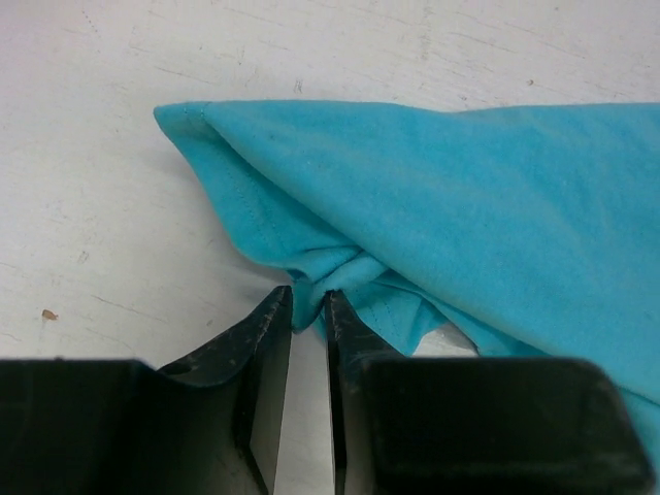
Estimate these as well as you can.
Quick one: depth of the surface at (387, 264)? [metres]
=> About 0.154 metres.
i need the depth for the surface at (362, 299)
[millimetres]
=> I'd say 164 millimetres.
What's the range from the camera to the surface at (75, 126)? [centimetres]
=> Depth: 18.8 centimetres.
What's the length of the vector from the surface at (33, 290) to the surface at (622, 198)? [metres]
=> I get 0.256 metres.
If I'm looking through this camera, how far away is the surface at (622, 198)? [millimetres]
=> Estimated at 167 millimetres.
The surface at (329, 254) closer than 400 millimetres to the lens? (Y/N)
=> Y
